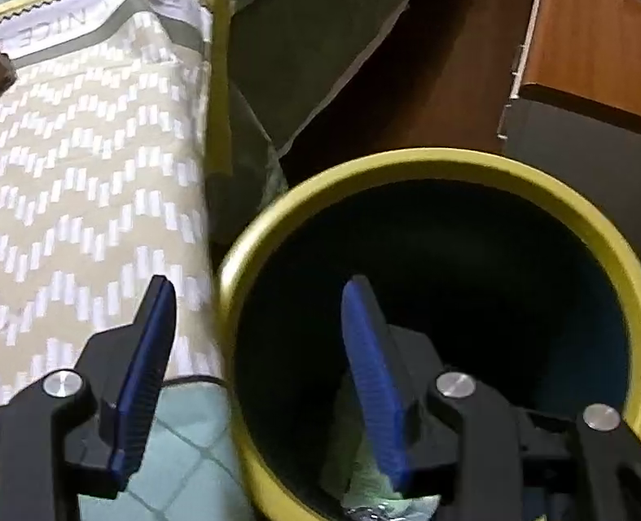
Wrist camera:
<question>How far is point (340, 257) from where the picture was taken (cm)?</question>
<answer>32.3</answer>
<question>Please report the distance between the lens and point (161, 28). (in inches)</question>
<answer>12.3</answer>
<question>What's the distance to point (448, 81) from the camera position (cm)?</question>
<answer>149.3</answer>
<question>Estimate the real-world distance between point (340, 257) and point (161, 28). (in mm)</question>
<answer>203</answer>
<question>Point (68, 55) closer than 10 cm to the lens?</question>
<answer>no</answer>
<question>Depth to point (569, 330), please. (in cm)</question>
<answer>29.0</answer>
